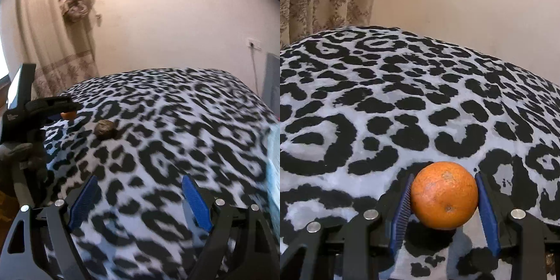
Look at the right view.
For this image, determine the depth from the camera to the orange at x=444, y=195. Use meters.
~0.098 meters
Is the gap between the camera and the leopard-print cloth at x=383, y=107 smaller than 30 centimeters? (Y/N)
Y
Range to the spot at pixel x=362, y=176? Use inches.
~6.0 inches
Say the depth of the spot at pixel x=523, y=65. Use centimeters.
~94.1 centimeters
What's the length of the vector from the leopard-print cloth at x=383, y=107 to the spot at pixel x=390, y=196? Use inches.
~5.0 inches
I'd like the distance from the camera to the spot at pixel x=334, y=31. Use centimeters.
~30.4 centimeters
